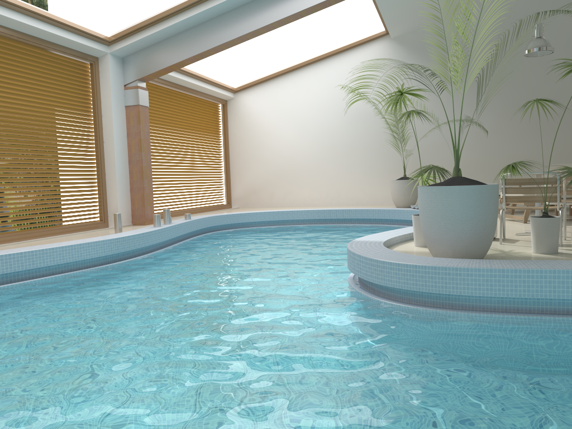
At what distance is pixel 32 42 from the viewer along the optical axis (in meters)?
7.33

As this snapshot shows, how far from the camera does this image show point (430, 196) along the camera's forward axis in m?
4.09

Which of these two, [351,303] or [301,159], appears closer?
[351,303]

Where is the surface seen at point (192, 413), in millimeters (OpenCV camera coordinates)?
(-408, 866, 2160)

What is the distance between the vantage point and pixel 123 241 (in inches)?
257

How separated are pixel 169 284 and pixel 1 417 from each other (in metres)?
2.77

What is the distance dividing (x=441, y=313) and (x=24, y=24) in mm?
6766

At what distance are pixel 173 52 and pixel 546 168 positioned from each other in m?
8.63

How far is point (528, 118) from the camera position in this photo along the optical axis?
11.5m

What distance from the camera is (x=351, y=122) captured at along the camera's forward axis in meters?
12.8

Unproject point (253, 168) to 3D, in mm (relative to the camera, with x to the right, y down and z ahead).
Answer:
(-887, -1273, 13685)

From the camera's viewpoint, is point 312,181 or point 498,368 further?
point 312,181

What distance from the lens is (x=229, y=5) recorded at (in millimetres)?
8088

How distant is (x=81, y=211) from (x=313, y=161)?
6360 millimetres

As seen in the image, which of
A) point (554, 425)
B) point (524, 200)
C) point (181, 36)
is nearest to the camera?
point (554, 425)

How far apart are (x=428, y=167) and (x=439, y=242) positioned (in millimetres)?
1028

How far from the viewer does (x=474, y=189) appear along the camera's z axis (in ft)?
12.9

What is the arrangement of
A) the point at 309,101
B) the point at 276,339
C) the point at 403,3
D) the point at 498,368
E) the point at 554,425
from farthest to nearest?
the point at 309,101, the point at 403,3, the point at 276,339, the point at 498,368, the point at 554,425

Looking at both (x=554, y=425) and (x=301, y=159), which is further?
(x=301, y=159)

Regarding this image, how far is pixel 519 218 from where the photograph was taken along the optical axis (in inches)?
284

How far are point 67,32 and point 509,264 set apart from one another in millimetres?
7244

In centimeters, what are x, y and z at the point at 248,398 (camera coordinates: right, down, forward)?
(-17, 85, 228)

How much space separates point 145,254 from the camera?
23.1 ft
